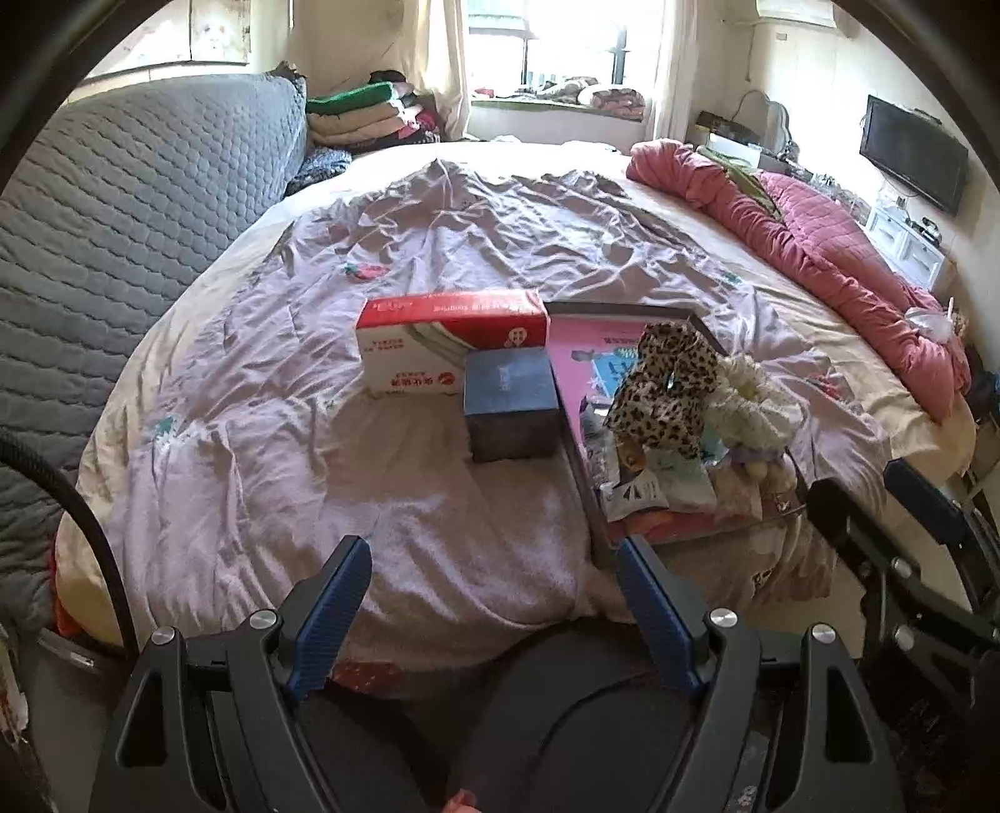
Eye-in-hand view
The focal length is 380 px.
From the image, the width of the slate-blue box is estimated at 73 millimeters.
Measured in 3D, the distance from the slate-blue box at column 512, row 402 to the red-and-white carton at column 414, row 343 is 110 millimeters.
